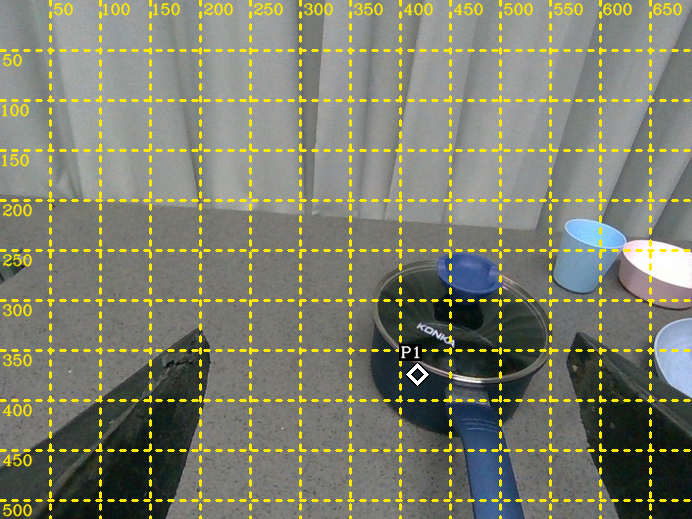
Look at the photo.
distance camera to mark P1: 362 mm
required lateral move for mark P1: Right
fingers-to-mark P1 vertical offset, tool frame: Down by 193 mm
